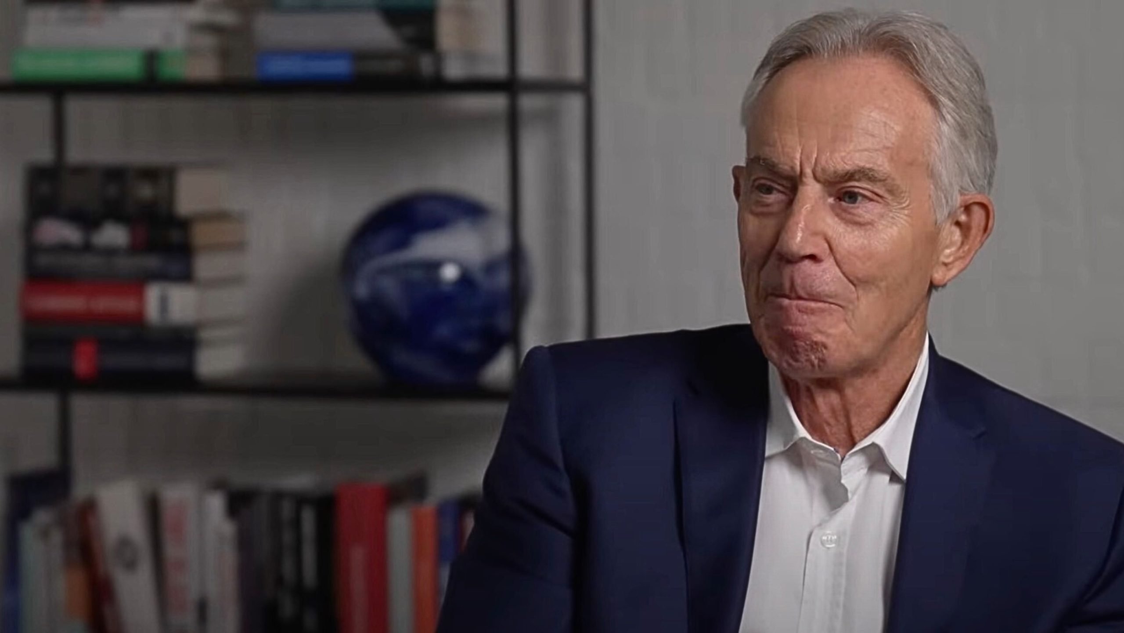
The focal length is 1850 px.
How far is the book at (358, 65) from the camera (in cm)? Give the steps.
Opposite edges: (255, 65), (439, 65)
Real span ≈ 26.4 cm
Span in pixels = 439 - 255 = 184 px
Distance from the camera = focal length · real span / span in pixels = 1850 · 26.4 / 184 = 265.4 cm
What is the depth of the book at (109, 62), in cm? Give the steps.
Opposite edges: (11, 65), (184, 65)
Real span ≈ 25.8 cm
Span in pixels = 184 - 11 = 173 px
Distance from the camera = focal length · real span / span in pixels = 1850 · 25.8 / 173 = 275.9 cm
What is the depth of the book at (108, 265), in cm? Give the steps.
Opposite edges: (26, 263), (192, 267)
Real span ≈ 25.0 cm
Span in pixels = √((192 - 26)² + (267 - 263)²) = 166 px
Distance from the camera = focal length · real span / span in pixels = 1850 · 25.0 / 166 = 278.6 cm
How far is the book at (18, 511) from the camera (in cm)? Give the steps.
Opposite edges: (35, 470), (18, 632)
Real span ≈ 25.5 cm
Span in pixels = √((35 - 18)² + (632 - 470)²) = 163 px
Distance from the camera = focal length · real span / span in pixels = 1850 · 25.5 / 163 = 289.4 cm
